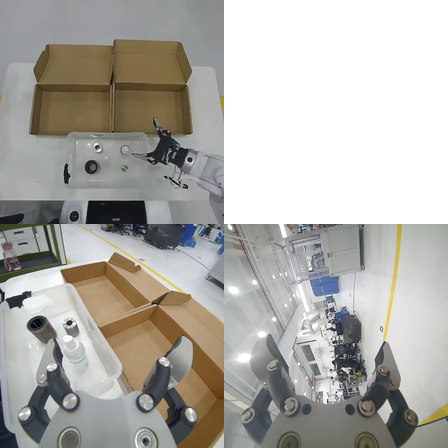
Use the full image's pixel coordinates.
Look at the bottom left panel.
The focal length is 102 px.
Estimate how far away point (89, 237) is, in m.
2.786
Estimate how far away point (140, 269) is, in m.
0.615
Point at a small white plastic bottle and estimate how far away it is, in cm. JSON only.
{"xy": [77, 353], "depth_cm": 19.0}
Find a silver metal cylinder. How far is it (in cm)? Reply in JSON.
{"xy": [70, 326], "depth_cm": 28.1}
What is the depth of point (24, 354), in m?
0.276
